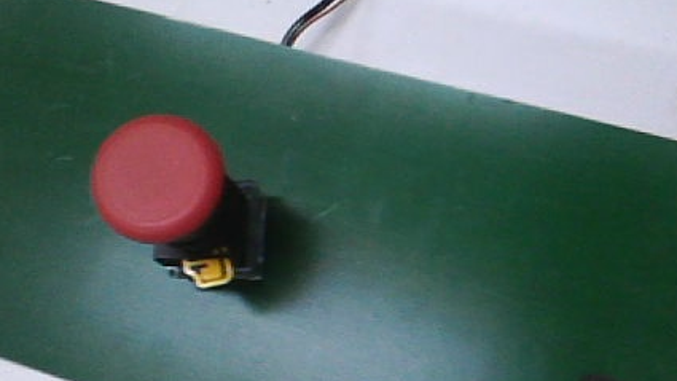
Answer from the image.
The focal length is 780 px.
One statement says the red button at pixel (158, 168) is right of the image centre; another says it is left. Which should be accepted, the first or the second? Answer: The second.
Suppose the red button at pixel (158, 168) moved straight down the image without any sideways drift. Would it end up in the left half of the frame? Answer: Yes.
